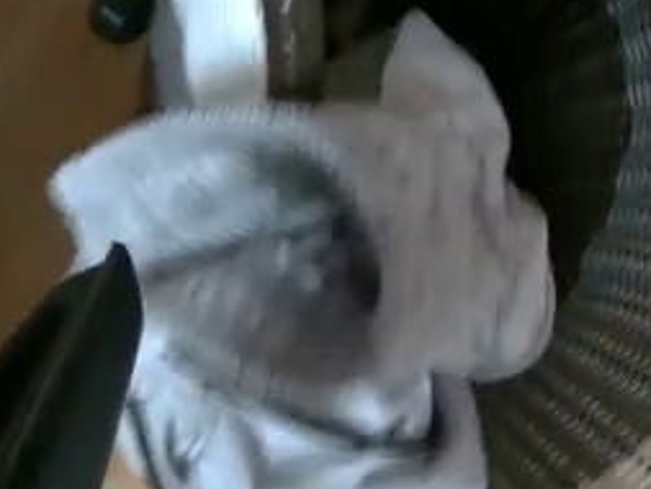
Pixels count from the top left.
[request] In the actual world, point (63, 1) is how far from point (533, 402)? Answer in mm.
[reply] 430 mm.
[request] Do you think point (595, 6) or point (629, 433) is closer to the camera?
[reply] Point (629, 433).
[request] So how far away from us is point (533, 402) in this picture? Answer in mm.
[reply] 515 mm.
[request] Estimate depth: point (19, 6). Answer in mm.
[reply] 617 mm.
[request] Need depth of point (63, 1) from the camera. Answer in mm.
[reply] 624 mm.
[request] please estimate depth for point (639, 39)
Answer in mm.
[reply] 510 mm.
